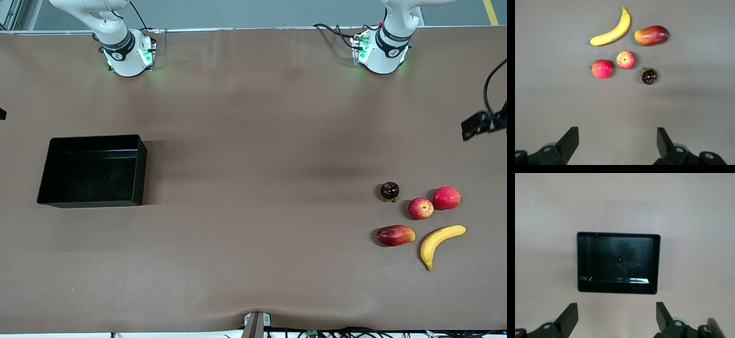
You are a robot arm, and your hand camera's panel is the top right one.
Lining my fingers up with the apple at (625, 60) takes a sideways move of 0.9 centimetres to the right.
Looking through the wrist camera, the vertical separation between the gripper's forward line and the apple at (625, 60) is 12.1 centimetres up.
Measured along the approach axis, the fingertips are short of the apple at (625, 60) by 33.2 centimetres.
